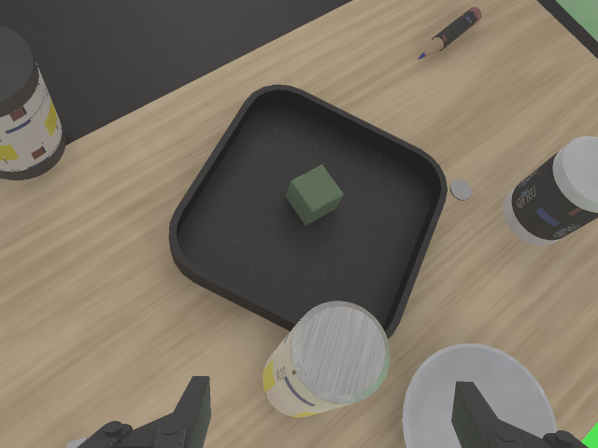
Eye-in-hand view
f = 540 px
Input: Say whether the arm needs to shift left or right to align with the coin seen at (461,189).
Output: right
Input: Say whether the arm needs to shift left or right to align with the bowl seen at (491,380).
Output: right
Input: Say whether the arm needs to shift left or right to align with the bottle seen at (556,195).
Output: right
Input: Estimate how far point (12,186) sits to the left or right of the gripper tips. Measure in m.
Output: left by 0.235
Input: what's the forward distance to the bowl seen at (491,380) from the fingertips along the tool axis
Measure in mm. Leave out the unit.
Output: 215
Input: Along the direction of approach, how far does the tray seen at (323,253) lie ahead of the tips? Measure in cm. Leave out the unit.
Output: 26.4
